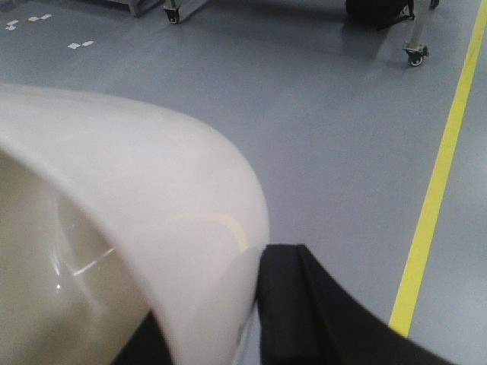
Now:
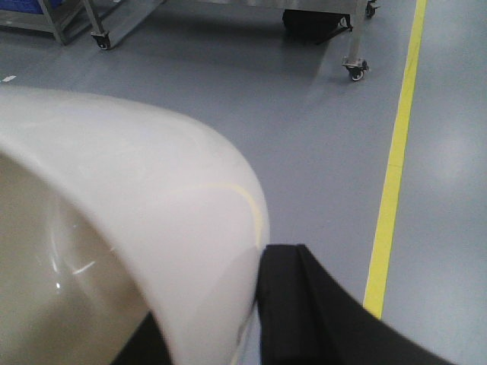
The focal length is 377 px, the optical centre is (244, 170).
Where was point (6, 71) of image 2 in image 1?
[84, 37]
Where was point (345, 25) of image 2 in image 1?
[407, 13]
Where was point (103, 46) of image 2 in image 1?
[172, 20]
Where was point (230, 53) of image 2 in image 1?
[291, 33]
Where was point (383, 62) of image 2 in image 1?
[444, 51]
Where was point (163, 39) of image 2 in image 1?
[228, 17]
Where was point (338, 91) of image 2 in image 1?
[395, 75]
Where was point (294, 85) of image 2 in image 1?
[351, 67]
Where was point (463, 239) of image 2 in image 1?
out of view
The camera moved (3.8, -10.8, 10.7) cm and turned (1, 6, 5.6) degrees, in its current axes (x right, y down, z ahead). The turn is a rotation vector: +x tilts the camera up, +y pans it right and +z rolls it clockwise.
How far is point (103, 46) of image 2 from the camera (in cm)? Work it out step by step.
Match in image 1: (172, 20)
Lens distortion: small
With the camera's turn undone = (172, 20) rotated by (-1, -6, -5.6) degrees = (116, 33)
Disparity in x = 116 - 103 = 13 px
Pixels from centre = 116 - 244 = -128 px
Depth = (focal length * move right - pixels from centre * move ahead) / disparity = (377 * 3.8 - (-128) * 10.7) / 13 = (1432.6 - (-1369.6)) / 13 = 2802.2 / 13 = 215.6 cm
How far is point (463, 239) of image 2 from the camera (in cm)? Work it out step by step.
Match in image 1: out of view, so can't triangulate
Estimated depth ~ 121.1 cm
